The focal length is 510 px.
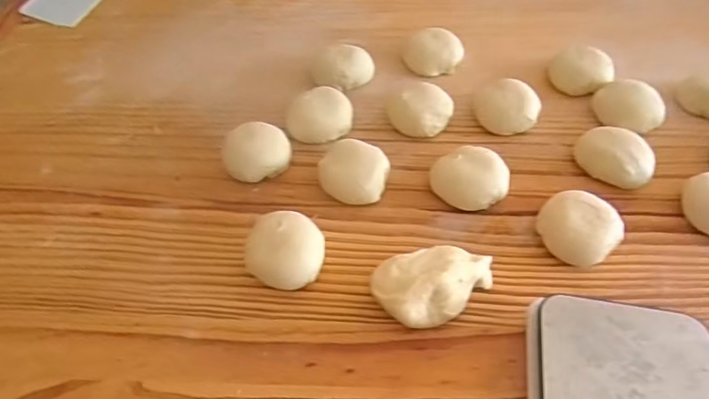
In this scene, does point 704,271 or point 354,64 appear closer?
point 704,271

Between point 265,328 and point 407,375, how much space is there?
0.385 ft

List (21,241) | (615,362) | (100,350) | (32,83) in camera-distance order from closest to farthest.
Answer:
(615,362), (100,350), (21,241), (32,83)

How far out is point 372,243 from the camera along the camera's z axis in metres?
0.456

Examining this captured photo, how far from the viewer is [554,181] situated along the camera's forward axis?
0.486 meters

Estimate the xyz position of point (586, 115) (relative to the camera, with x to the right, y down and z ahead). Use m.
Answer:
(0.238, -0.086, 0.523)

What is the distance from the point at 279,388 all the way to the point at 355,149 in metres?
0.214

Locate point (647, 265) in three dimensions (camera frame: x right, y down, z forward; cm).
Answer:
(24.6, 5.5, 43.0)

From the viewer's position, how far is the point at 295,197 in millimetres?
488

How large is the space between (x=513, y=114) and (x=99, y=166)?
427 mm

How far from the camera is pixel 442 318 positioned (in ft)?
1.304

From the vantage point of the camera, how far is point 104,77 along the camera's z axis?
59.5cm

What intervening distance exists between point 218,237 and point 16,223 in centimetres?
18.7

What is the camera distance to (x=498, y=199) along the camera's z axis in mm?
474

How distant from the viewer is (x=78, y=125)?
55.0cm

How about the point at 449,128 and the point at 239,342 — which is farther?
the point at 449,128

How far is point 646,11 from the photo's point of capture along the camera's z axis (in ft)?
2.087

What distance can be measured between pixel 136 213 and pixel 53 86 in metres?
0.225

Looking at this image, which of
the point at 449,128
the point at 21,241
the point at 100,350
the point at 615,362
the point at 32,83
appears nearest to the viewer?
the point at 615,362

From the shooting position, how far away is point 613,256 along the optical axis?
43.5cm

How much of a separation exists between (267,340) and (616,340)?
258mm

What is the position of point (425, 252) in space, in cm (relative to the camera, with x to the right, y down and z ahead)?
(5.8, 4.4, 41.7)

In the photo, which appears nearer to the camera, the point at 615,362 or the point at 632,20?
the point at 615,362
